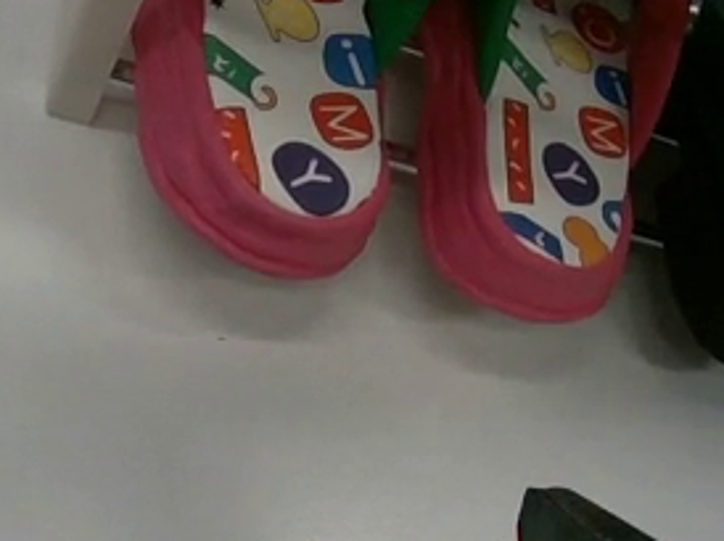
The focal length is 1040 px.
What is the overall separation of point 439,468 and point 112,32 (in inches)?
7.66

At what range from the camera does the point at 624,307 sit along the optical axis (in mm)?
475

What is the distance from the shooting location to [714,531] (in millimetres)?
444

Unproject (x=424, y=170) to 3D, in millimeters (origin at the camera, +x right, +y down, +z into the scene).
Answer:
(22, -36, 392)

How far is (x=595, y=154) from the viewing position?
15.82 inches

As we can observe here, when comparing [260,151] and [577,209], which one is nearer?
[260,151]

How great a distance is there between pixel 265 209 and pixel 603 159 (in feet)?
0.48

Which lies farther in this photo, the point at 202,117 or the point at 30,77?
the point at 30,77

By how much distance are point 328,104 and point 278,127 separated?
0.02m

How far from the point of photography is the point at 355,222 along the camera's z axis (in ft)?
1.10

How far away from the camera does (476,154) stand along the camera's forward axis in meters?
0.38

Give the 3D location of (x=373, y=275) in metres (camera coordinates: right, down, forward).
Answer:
(0.004, 0.003, 0.415)

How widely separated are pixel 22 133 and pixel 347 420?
156 millimetres

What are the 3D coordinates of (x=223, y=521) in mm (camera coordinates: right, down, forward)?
(-47, 85, 341)

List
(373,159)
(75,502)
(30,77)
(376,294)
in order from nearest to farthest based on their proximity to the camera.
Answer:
(75,502)
(373,159)
(30,77)
(376,294)

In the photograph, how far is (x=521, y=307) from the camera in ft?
1.23

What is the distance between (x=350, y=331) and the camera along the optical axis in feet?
1.31

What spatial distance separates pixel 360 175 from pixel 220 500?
0.387 ft

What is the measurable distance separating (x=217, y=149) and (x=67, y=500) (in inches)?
4.74

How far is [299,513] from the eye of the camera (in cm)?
35.6

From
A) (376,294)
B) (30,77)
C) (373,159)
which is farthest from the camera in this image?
(376,294)

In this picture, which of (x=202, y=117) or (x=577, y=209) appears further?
(x=577, y=209)

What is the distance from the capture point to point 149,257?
37.1cm
